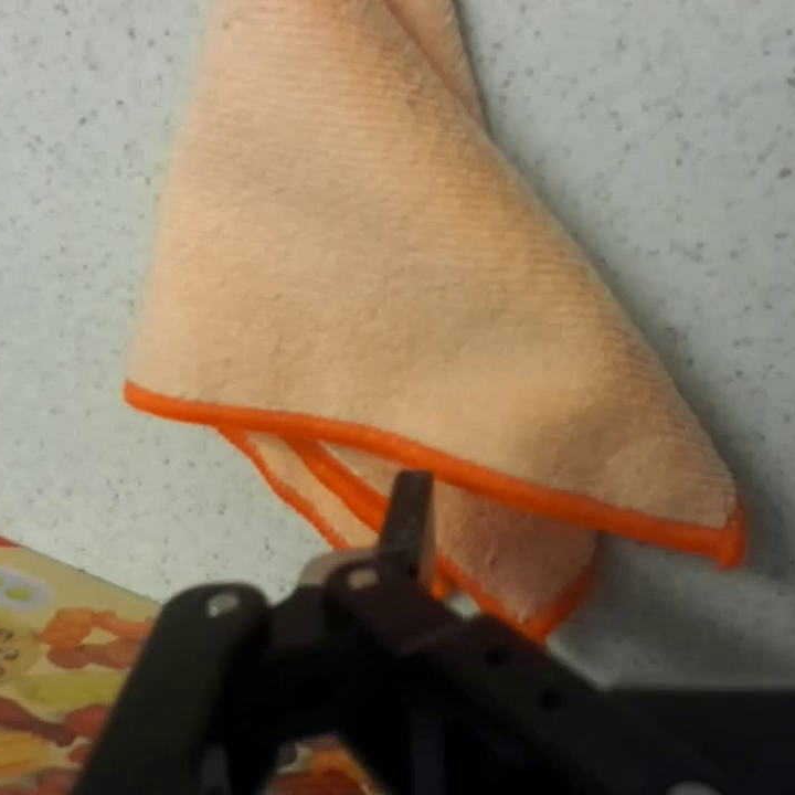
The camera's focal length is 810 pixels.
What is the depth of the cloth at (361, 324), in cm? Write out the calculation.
Actual size ≈ 15.0 cm
Edge pixels: (202, 55), (544, 634)
Size in pixels = sqrt((544 - 202)^2 + (634 - 55)^2) = 672 px
Depth = focal length * actual size / size in pixels = 810 * 15.0 / 672 = 18.1 cm
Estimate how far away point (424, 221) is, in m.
0.16
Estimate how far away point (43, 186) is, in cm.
23.0
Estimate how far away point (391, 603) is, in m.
0.11
